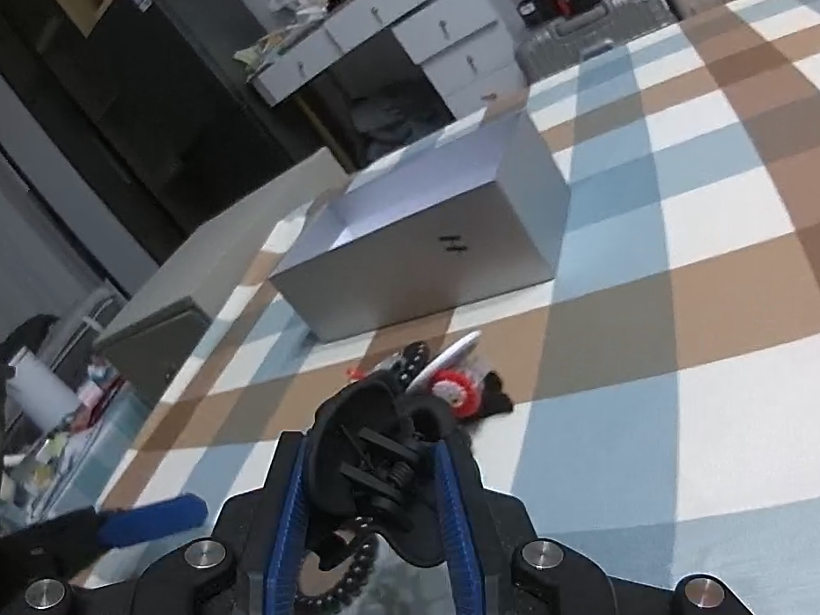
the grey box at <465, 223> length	19.9 cm
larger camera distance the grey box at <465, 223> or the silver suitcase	the silver suitcase
